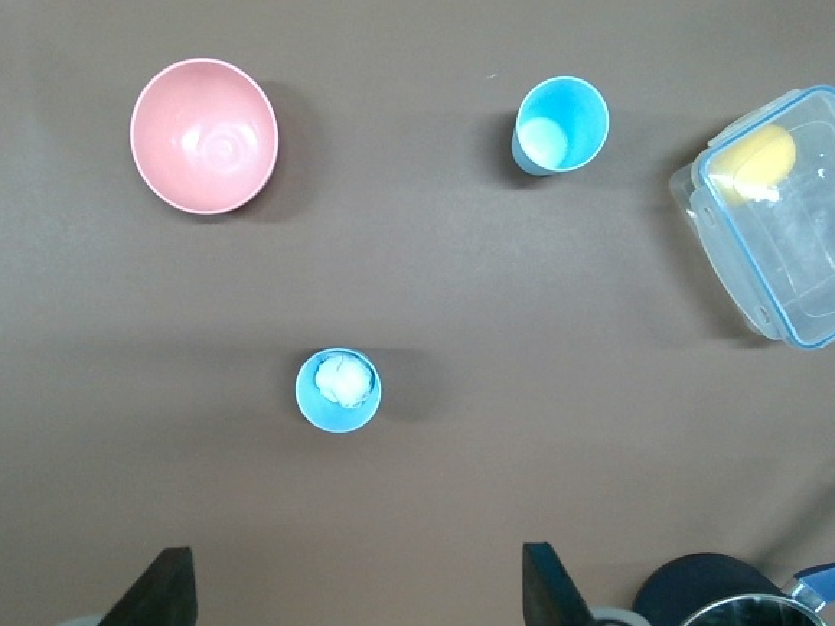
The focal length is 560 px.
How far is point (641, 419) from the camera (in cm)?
57.5
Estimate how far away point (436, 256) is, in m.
0.560
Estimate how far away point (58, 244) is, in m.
0.568
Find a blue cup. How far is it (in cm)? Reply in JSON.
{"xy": [561, 121], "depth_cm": 52.1}
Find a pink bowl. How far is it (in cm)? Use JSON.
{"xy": [202, 121], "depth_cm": 53.2}
